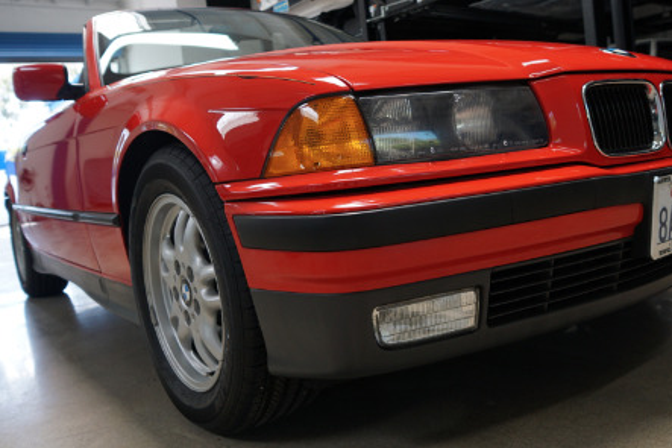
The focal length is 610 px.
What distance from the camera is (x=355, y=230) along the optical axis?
1.02 m

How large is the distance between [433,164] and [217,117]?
0.45m

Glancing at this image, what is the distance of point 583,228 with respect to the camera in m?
1.18

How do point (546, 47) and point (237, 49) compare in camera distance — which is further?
point (237, 49)

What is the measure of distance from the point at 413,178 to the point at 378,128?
4.8 inches

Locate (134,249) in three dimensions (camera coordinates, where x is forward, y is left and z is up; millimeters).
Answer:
(1636, 526, -67)

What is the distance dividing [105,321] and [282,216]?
1.96 metres

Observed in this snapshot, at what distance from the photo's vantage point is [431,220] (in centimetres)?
104

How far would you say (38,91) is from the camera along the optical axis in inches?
85.4

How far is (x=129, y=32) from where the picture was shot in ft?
7.02

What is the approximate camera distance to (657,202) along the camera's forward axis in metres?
1.28

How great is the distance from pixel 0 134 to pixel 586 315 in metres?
12.5

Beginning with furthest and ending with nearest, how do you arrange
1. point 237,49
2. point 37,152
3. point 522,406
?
point 37,152 > point 237,49 > point 522,406

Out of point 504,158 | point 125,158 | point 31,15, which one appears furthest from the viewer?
point 31,15

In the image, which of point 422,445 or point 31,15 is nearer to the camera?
point 422,445

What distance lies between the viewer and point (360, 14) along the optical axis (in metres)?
5.35

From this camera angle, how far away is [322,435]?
53.7 inches

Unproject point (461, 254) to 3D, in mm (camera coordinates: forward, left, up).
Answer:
(1073, -223, -54)

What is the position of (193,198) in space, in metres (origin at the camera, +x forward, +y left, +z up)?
(1.29, 0.29, 0.05)

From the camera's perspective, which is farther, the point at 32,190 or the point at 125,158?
the point at 32,190

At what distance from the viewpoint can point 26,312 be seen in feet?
10.4

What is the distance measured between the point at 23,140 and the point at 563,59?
2.38m

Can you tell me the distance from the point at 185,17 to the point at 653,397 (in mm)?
1930
